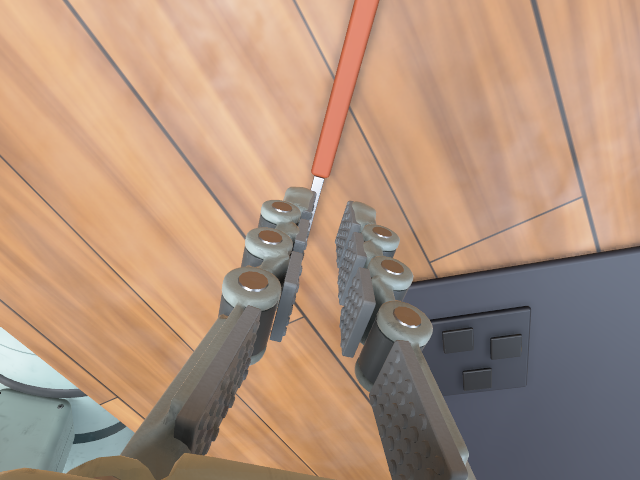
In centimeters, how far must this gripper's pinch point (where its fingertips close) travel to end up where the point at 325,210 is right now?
13.0

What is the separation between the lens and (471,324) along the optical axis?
31.0 centimetres

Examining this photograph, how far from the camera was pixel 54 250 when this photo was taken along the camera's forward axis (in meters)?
0.31

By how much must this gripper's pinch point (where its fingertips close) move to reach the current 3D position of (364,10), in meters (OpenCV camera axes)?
(0.024, -0.132, 0.060)

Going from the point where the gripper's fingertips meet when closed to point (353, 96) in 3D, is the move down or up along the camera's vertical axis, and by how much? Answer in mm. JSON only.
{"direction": "up", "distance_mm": 93}

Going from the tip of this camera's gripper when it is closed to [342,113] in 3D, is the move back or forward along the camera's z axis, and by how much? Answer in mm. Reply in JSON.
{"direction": "forward", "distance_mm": 88}

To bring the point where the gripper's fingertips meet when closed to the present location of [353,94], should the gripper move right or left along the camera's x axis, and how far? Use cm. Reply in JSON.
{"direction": "right", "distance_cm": 2.0}

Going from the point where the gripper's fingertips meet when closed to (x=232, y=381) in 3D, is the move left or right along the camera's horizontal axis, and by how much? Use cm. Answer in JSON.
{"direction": "left", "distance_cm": 2.1}

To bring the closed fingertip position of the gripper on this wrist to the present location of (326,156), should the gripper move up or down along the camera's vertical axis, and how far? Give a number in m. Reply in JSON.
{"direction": "up", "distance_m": 0.057}

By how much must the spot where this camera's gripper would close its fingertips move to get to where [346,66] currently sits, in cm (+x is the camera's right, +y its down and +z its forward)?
(1.4, -10.6, 7.5)

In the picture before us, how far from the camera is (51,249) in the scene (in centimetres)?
30.6

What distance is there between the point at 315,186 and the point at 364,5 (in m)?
0.12

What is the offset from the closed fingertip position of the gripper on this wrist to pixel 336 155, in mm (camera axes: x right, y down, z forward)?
(10, -59, 108)

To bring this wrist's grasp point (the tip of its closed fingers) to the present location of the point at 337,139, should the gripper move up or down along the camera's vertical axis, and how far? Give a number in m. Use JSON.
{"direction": "up", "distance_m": 0.067}

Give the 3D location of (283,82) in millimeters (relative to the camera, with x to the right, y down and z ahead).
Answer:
(-24, -103, 236)

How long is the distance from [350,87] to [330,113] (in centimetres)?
2.0

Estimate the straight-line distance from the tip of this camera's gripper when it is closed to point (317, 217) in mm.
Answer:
133

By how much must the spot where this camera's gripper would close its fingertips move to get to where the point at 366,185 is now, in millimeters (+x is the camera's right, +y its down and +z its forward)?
(32, -39, 118)

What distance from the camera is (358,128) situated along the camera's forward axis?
248 millimetres
